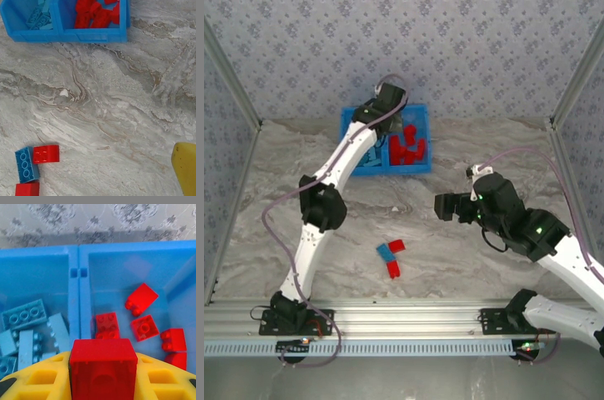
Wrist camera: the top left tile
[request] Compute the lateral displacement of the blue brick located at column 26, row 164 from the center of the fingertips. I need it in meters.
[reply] 0.108 left
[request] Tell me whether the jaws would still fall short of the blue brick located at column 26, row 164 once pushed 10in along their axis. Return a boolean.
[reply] false
